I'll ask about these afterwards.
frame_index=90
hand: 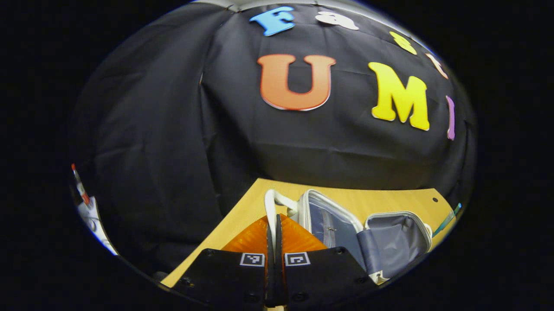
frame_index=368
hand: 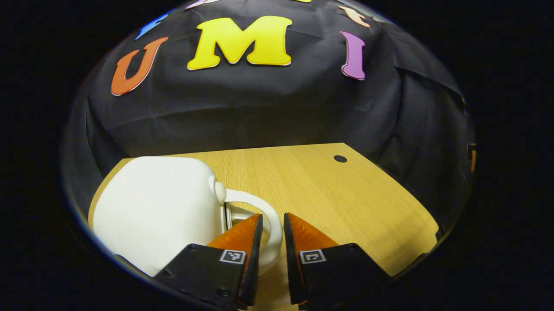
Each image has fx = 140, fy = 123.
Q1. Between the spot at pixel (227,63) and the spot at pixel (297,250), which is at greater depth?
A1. the spot at pixel (227,63)

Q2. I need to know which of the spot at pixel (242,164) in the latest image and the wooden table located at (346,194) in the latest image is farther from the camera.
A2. the spot at pixel (242,164) in the latest image

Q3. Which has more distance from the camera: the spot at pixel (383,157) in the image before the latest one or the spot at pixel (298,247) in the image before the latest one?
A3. the spot at pixel (383,157) in the image before the latest one

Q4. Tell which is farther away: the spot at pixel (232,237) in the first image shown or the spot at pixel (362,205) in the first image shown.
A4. the spot at pixel (362,205) in the first image shown

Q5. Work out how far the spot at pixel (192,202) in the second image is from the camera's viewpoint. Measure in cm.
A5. 11.3 centimeters

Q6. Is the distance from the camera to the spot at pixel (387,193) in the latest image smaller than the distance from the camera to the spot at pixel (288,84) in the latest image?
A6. yes

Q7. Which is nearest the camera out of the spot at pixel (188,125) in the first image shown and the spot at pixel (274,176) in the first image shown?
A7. the spot at pixel (188,125) in the first image shown

